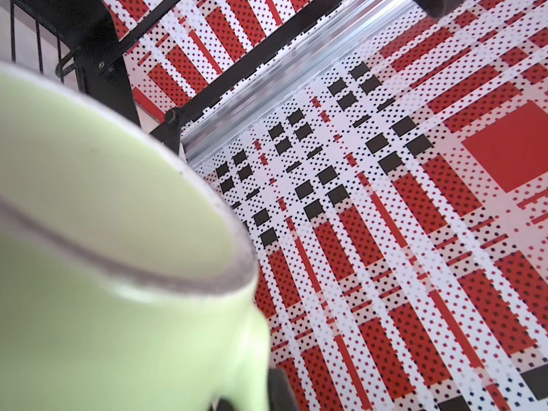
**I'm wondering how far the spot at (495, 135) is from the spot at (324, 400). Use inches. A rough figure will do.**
I'd say 12 in.

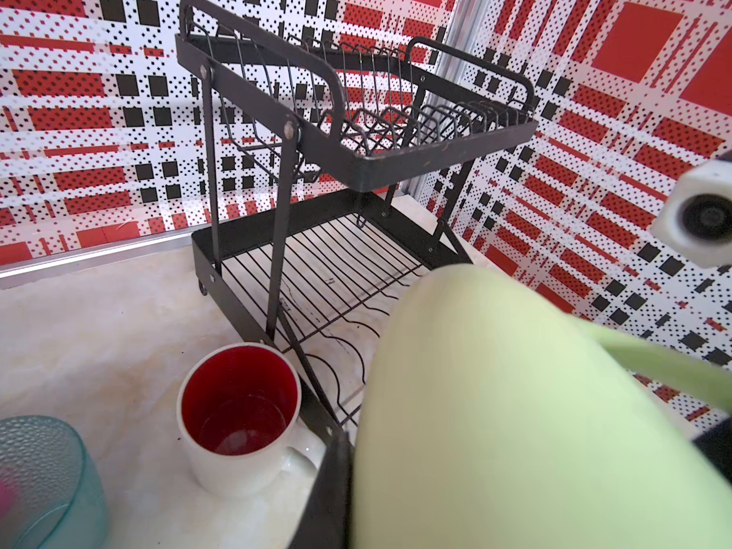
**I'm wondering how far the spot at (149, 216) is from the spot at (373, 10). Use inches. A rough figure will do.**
I'd say 17 in.

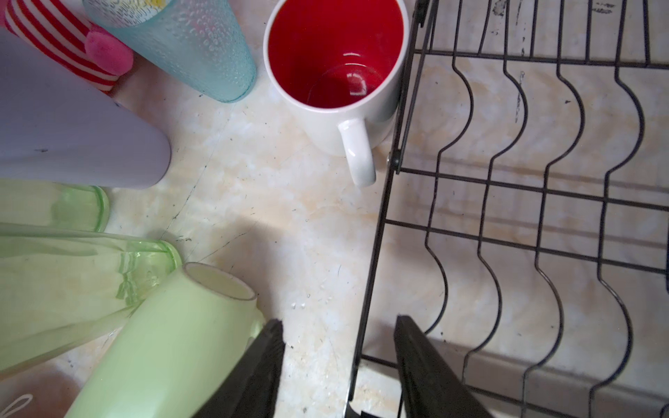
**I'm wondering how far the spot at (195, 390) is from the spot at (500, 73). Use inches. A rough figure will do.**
I'd say 12 in.

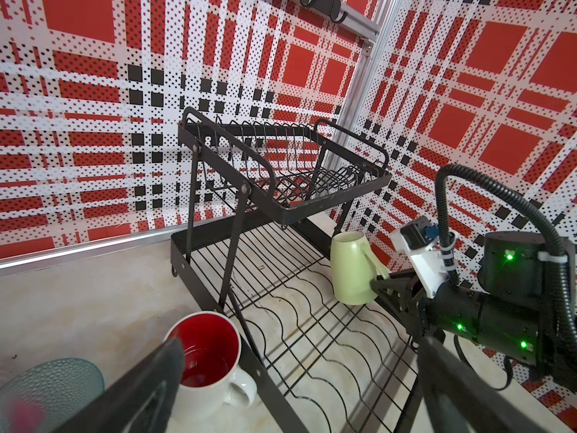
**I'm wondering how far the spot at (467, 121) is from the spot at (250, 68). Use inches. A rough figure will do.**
I'd say 18 in.

